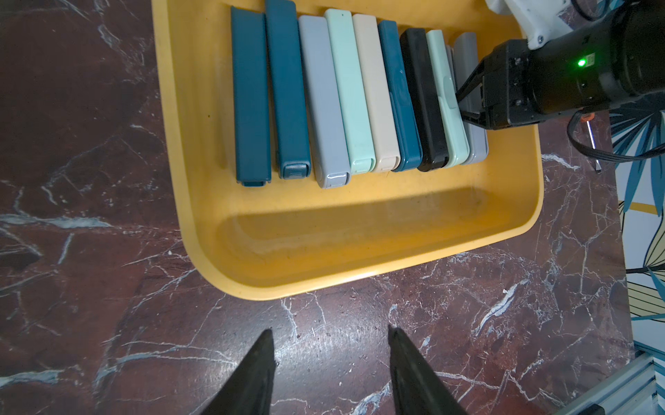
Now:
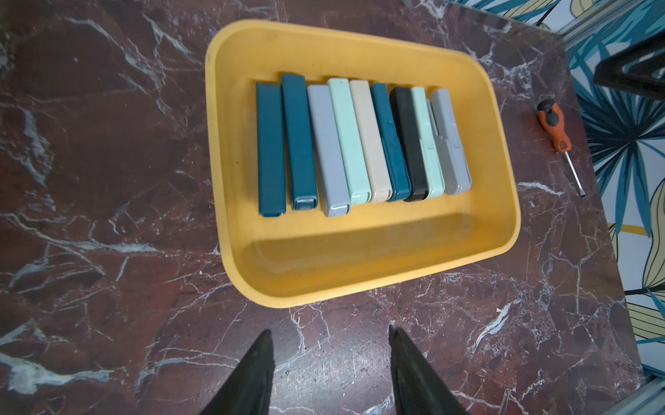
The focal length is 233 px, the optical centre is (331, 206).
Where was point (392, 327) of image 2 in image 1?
[394, 311]
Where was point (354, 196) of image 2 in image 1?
[355, 163]
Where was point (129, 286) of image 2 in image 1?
[77, 269]
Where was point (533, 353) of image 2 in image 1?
[535, 333]
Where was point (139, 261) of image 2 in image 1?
[88, 239]
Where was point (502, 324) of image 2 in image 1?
[507, 305]
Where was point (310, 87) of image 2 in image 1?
[302, 19]
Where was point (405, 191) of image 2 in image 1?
[415, 159]
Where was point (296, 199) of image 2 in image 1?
[284, 165]
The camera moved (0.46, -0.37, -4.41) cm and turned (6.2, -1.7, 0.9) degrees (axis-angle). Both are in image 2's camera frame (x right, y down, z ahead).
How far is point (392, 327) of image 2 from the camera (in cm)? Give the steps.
Match in image 1: (394, 311)
Lens distortion: small, but non-square pixels can throw off triangulation
Depth ≈ 29.6 cm
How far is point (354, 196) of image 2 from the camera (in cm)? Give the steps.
Match in image 1: (355, 163)
Lens distortion: small
With the camera's turn undone = (355, 163) rotated by (-6.2, 1.7, -0.9) degrees = (361, 188)
Shift in y = 188 − 196 = -8 px, too small to triangulate
Depth ≈ 26.5 cm
